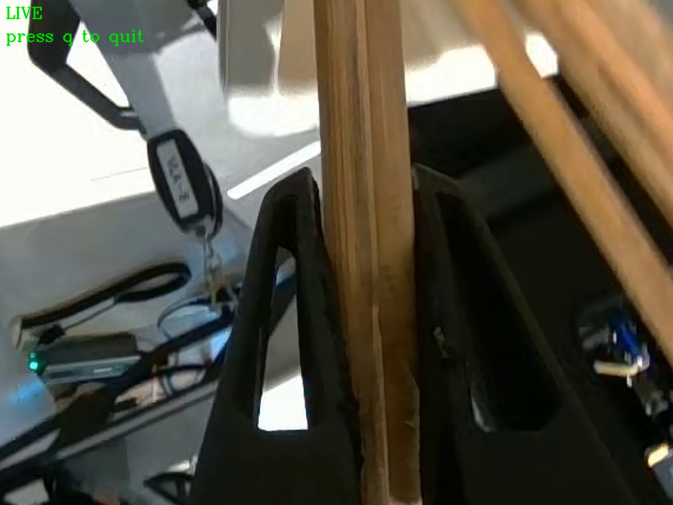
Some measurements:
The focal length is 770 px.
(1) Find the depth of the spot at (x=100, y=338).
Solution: Close to 162.8 centimetres.
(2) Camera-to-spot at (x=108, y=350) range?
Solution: Approximately 165.8 centimetres.
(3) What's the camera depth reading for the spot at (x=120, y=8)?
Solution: 55.0 centimetres.
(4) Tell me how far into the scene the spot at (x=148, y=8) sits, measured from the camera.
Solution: About 55.9 centimetres.
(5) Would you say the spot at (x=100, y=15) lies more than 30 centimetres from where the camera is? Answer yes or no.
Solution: Yes.
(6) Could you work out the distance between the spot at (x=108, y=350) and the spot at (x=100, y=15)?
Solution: ~121.9 centimetres
